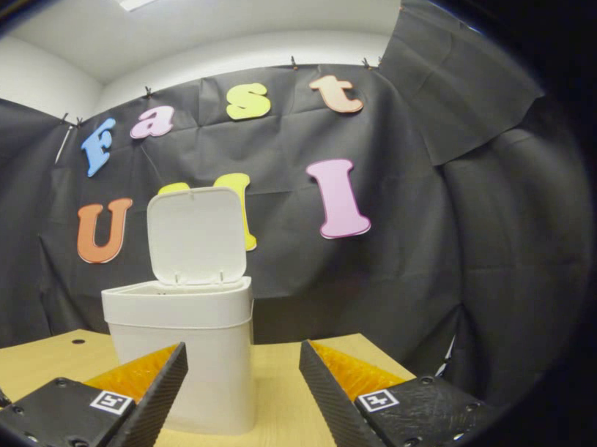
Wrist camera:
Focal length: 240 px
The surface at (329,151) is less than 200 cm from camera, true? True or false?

True

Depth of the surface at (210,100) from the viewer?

About 92 cm from the camera.

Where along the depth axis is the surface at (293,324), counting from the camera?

The depth is 69 cm.

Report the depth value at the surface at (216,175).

Estimated at 81 cm.

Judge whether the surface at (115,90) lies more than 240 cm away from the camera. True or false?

False

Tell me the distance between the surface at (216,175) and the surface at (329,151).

Around 43 cm, point to point.

